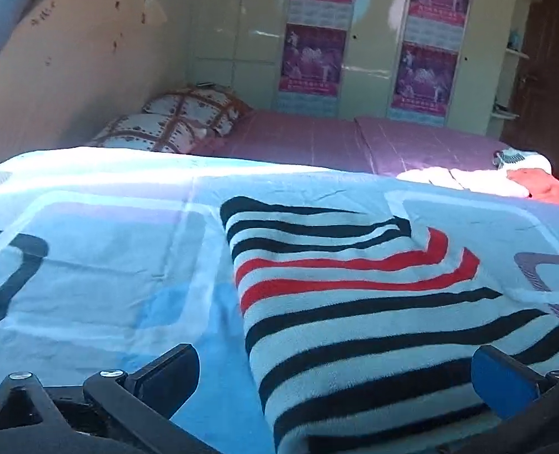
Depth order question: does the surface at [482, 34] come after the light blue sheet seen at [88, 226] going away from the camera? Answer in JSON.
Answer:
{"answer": true}
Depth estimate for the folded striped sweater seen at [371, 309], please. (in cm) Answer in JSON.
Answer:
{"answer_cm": 28.6}
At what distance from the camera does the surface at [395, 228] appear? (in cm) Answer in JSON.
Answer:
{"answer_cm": 42.3}
